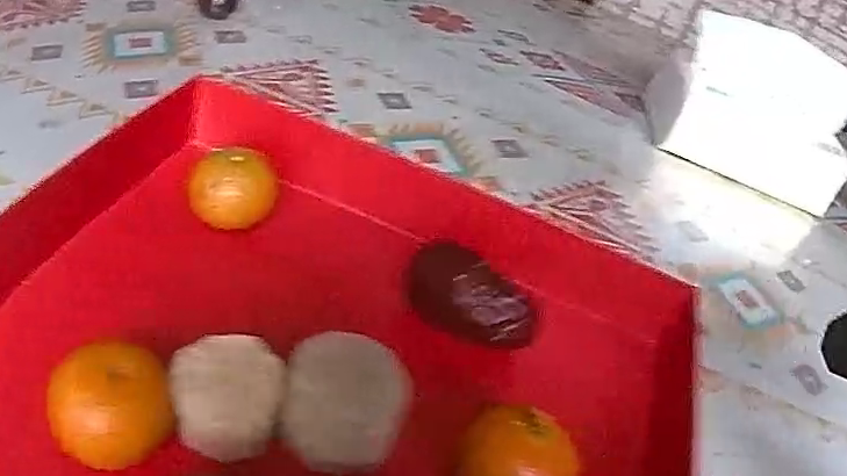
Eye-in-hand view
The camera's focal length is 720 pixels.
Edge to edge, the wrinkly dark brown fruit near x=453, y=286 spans 3 cm.
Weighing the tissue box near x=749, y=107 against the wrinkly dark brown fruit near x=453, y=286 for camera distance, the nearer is the wrinkly dark brown fruit.
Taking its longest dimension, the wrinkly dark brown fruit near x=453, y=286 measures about 5 cm.
